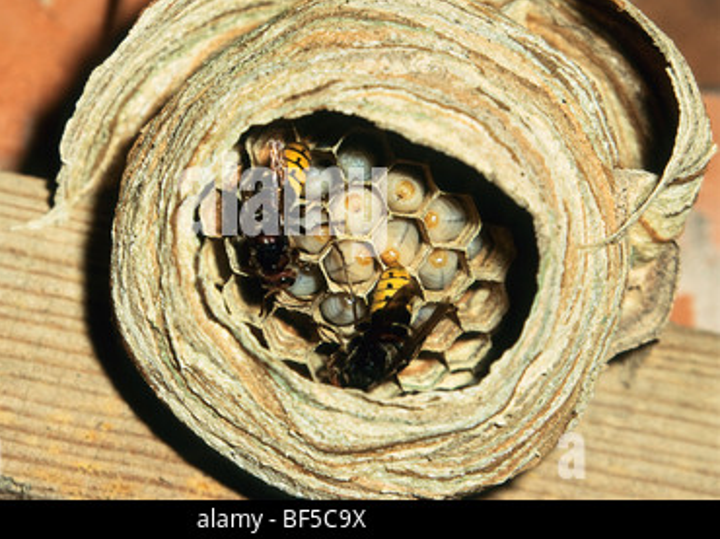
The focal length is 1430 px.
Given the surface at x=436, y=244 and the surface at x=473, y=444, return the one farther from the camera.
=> The surface at x=436, y=244, it's more distant.
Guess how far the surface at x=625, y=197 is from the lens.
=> The depth is 19.9 cm.
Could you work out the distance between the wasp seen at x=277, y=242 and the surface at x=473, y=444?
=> Approximately 4.5 cm.
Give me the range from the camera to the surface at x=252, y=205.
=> Estimated at 22.1 cm.
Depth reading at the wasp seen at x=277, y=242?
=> The camera is 22.1 cm from the wasp seen at x=277, y=242.
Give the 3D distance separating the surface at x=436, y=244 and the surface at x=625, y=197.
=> It's about 3.8 cm.
